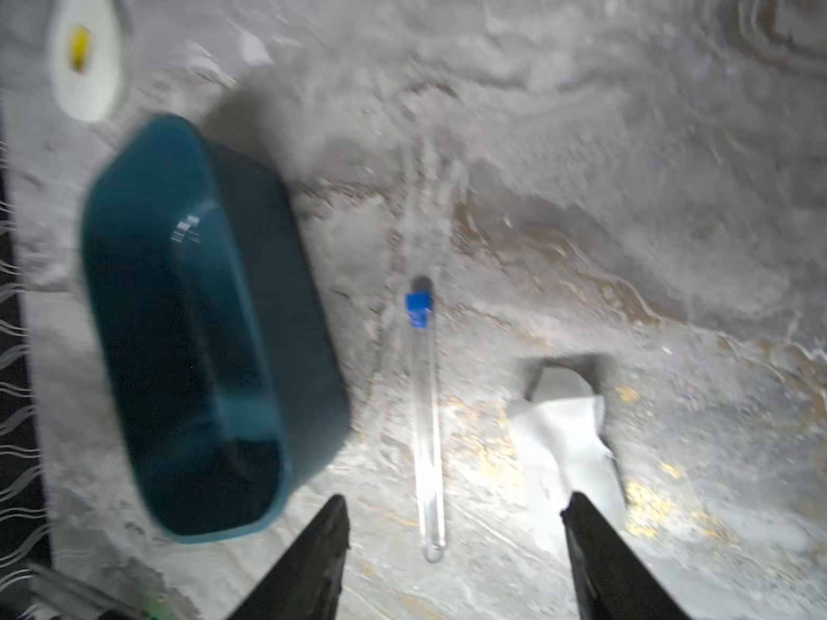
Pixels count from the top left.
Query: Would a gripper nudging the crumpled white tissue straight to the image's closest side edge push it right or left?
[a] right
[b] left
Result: [a] right
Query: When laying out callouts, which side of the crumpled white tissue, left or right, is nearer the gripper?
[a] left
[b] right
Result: [a] left
